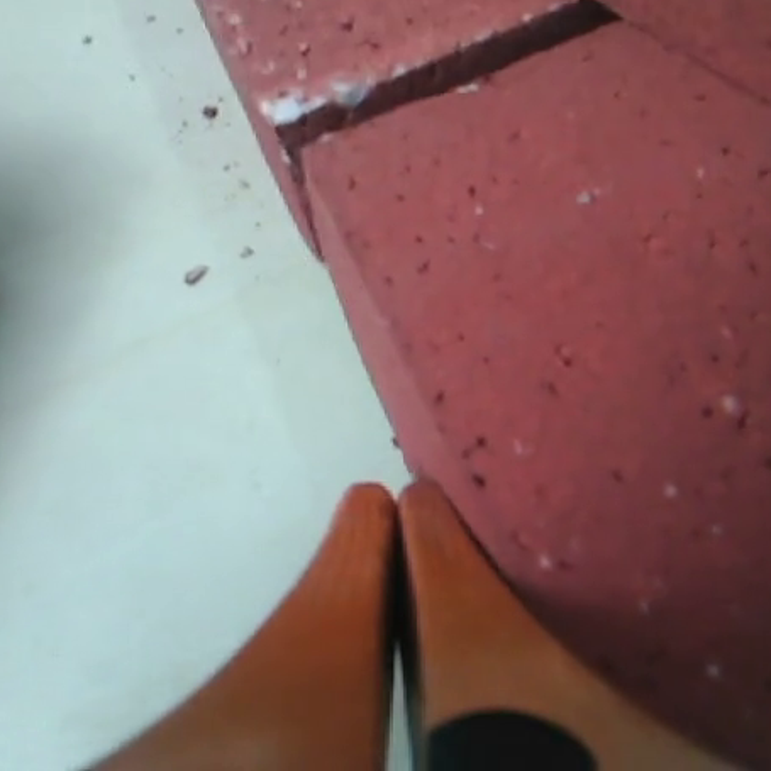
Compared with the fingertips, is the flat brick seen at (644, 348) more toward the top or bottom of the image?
top
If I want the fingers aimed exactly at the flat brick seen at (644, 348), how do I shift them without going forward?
right 3.0 cm, then up 3.3 cm
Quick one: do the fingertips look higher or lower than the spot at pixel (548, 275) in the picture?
lower
